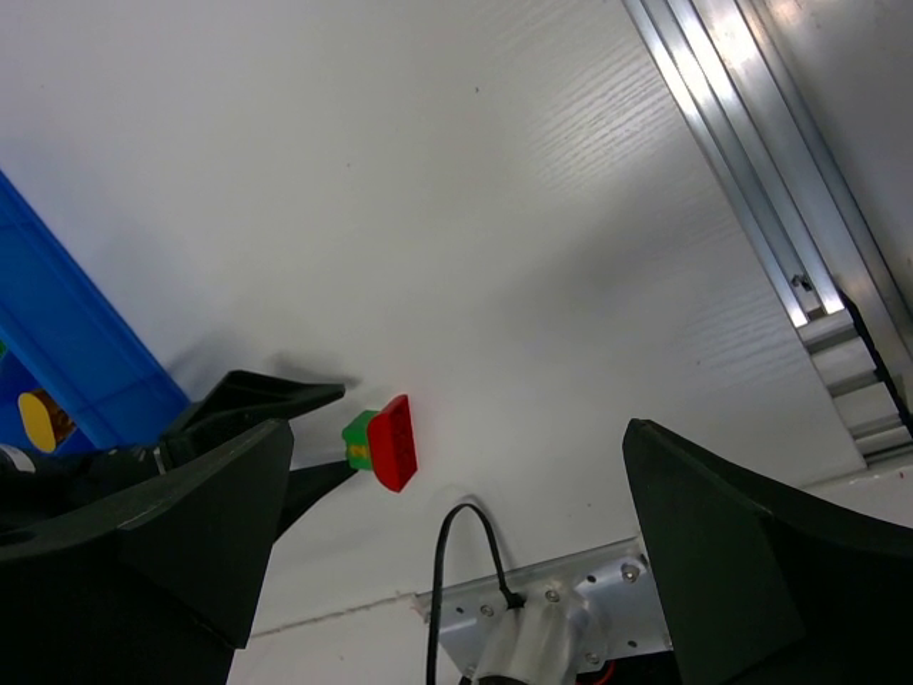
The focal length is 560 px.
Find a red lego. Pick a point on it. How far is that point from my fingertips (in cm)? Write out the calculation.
Where the fingertips would meet: at (456, 431), depth ≈ 14.9 cm
Red lego: at (394, 443), depth ≈ 39.0 cm
Forward = object depth - fingertip depth = 39.0 - 14.9 = 24.1 cm
Right of the fingertips ≈ -4.8 cm
Down from the fingertips ≈ 4.3 cm
Distance = √(forward² + right² + down²) = √(24.1² + (-4.8)² + 4.3²) = 24.9 cm
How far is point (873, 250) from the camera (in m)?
0.276
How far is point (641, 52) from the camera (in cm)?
27.9
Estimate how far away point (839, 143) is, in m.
0.265
